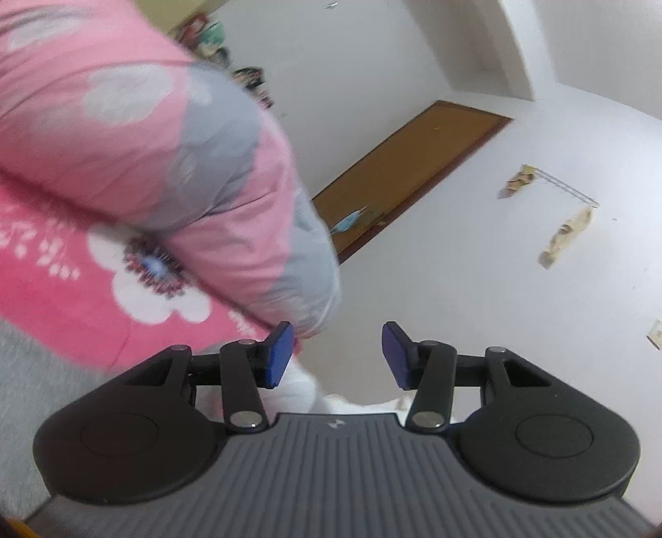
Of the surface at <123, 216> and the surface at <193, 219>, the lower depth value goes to the surface at <123, 216>.
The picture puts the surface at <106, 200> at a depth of 10.5 inches.
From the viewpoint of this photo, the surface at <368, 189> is 78.9 inches away.
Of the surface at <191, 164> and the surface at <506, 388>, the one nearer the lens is the surface at <506, 388>.
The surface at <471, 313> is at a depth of 44.9 inches.
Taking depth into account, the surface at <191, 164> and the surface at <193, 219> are 3.2 inches apart.
